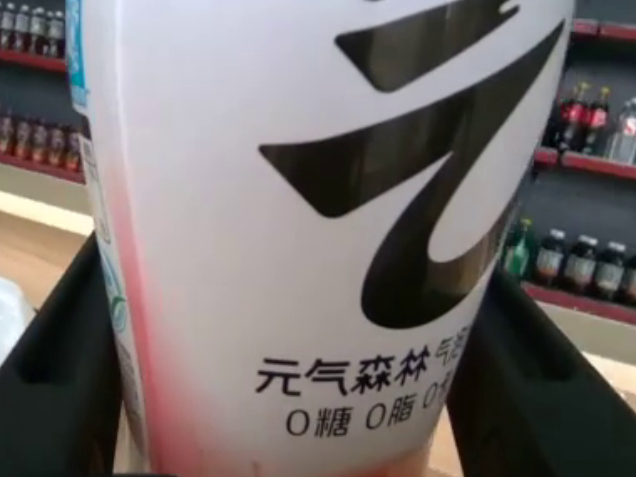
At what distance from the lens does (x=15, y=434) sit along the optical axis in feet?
0.21

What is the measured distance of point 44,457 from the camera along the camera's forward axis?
0.208 ft

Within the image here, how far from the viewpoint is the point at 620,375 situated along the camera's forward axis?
0.41m

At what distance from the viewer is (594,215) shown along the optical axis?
1.88m

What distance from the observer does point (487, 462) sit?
88mm

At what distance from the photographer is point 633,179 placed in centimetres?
180.7

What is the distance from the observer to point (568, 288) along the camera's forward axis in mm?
1794

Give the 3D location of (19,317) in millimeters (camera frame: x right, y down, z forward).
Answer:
(-215, 57, 369)

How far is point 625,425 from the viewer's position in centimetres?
7.9

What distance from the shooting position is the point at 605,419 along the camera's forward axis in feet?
0.26
